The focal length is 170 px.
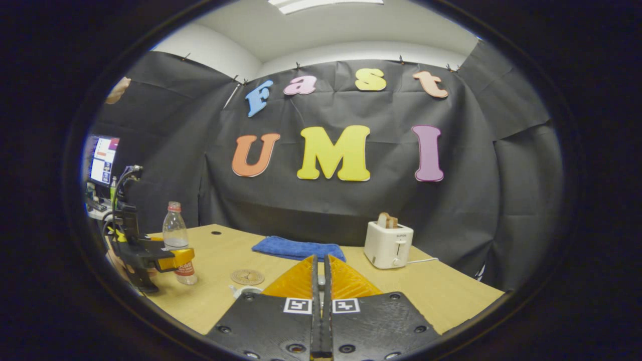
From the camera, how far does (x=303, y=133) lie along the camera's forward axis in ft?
2.75

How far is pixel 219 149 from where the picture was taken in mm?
923

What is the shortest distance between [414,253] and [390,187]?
36.0 centimetres

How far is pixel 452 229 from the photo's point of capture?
565mm

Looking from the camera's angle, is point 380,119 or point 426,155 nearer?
point 426,155

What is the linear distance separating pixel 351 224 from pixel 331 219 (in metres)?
0.10

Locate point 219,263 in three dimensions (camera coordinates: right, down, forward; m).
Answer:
(-0.332, 0.261, 0.439)

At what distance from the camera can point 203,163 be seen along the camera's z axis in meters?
0.89

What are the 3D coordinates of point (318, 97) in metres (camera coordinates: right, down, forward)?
(0.005, -0.660, 0.824)

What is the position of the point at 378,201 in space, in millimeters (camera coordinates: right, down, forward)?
(270, 27, 699)

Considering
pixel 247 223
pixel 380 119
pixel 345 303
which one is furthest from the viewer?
pixel 247 223

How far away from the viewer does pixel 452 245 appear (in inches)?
21.94

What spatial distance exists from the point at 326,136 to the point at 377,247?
62.9 centimetres

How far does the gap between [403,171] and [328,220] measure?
429 millimetres

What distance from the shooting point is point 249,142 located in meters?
0.94

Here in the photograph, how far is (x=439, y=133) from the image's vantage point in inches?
22.37

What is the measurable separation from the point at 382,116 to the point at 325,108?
31.8 centimetres

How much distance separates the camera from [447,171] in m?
0.57

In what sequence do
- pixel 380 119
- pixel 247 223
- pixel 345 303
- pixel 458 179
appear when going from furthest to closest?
pixel 247 223 > pixel 380 119 > pixel 458 179 > pixel 345 303

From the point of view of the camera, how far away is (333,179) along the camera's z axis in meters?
0.77

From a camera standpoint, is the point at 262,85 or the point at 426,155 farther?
the point at 262,85

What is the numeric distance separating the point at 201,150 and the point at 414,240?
1382mm

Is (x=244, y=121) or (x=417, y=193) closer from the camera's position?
(x=417, y=193)
